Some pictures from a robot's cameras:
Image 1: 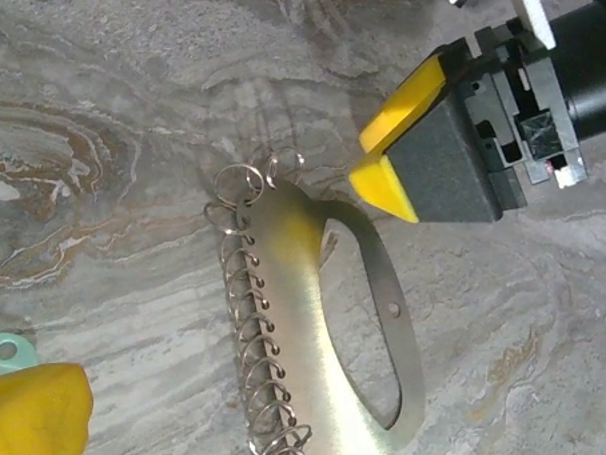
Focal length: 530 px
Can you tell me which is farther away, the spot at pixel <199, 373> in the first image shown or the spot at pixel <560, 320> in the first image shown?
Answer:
The spot at pixel <560, 320> in the first image shown.
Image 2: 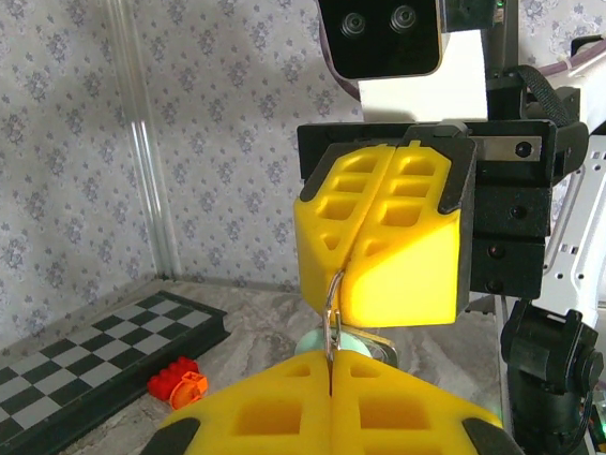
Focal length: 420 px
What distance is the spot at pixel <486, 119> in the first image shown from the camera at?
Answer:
Approx. 19.9 cm.
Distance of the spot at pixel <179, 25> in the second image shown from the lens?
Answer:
Approx. 83.4 cm.
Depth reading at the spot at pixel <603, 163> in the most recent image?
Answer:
Approx. 40.2 cm.
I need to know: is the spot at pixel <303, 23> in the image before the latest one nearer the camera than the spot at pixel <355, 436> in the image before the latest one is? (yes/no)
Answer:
No.
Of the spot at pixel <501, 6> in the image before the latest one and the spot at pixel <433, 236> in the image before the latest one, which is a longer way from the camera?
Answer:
The spot at pixel <501, 6> in the image before the latest one.
